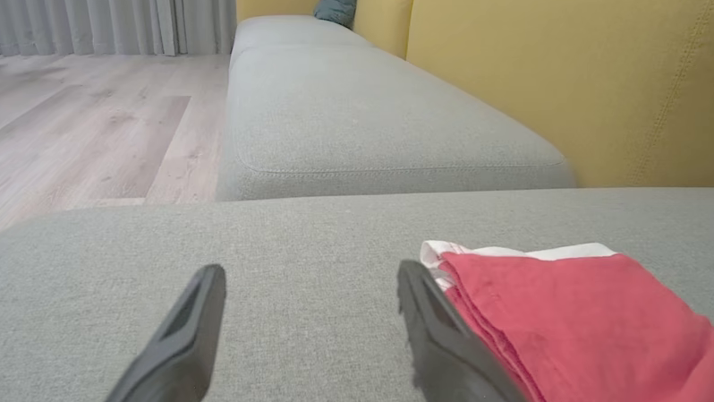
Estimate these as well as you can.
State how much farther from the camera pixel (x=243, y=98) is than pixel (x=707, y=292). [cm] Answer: 58.8 cm.
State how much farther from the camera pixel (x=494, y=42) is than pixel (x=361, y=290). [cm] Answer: 75.9 cm.
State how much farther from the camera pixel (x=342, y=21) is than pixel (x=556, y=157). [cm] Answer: 160.7 cm.
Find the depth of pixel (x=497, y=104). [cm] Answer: 103.6 cm.
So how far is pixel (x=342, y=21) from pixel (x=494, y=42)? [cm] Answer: 146.5 cm.
